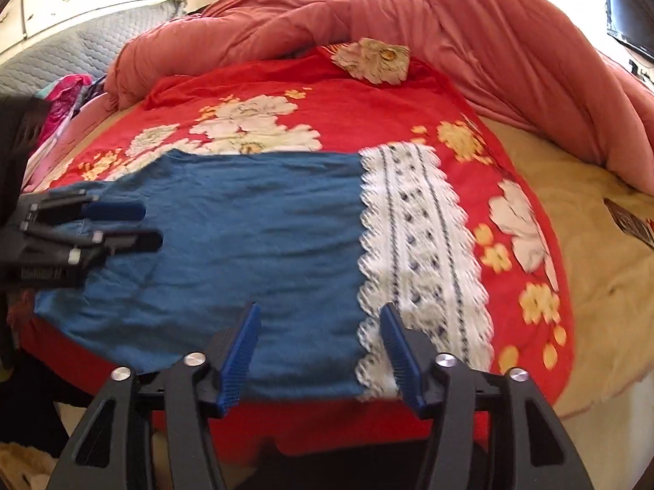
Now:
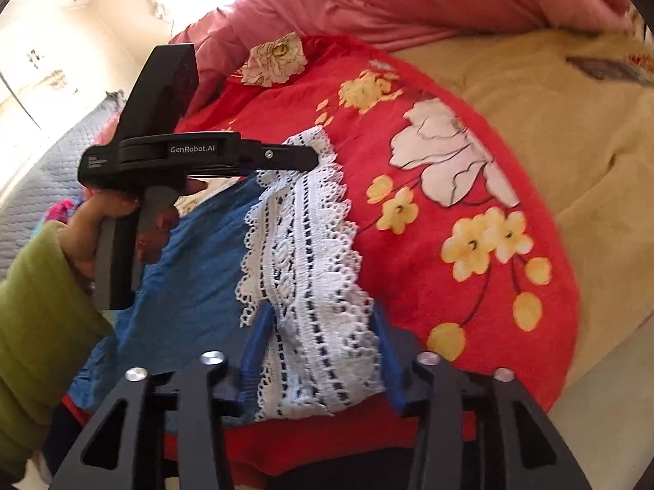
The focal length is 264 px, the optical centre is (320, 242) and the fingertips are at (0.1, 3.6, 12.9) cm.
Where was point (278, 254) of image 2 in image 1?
[415, 249]
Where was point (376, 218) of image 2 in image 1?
[480, 255]
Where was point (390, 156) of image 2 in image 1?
[489, 213]
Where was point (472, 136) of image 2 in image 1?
[539, 229]
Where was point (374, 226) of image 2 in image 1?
[481, 261]
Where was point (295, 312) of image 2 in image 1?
[444, 303]
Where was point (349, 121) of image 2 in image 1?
[449, 161]
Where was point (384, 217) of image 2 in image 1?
[488, 257]
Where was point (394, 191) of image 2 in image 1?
[494, 242]
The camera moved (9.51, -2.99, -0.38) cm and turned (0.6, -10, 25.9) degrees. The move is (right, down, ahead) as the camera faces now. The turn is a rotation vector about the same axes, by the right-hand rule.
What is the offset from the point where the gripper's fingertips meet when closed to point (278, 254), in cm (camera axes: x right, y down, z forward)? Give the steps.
Same point in image 1: (415, 249)
Lens distortion: small
With the camera's turn undone = (415, 249) rotated by (-0.6, 10, -25.9) degrees = (463, 196)
Parallax in x = 463 - 278 = 185 px
Pixels from centre = 463 - 320 = 143 px
Depth = (focal length · move right - pixels from centre · move ahead) / parallax = (264 · 9.51 - 143 · (-0.38)) / 185 = (2510.64 - (-54.34)) / 185 = 2564.98 / 185 = 13.9 cm
Right of the camera = (x - centre x) · depth / focal length = (278 - 320) · 13.9 / 264 = -2.2 cm
Down from the camera = (y - centre y) · depth / focal length = (254 - 242) · 13.9 / 264 = 0.6 cm
Offset = (right, down, depth) - fingertips = (-2.2, 0.6, 13.9) - (0.1, 3.6, 12.9) = (-2.3, -3.0, 1.0) cm
Between the fingers? no
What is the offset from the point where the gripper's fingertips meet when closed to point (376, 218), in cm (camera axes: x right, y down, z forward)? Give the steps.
Same point in image 1: (480, 255)
Lens distortion: too large to triangulate
Depth ≈ 13.3 cm
Right of the camera = (x - centre x) · depth / focal length = (376 - 320) · 13.3 / 264 = 2.8 cm
Down from the camera = (y - centre y) · depth / focal length = (218 - 242) · 13.3 / 264 = -1.2 cm
Offset = (right, down, depth) - fingertips = (2.8, -1.2, 13.3) - (0.1, 3.6, 12.9) = (2.7, -4.8, 0.4) cm
Between the fingers? no
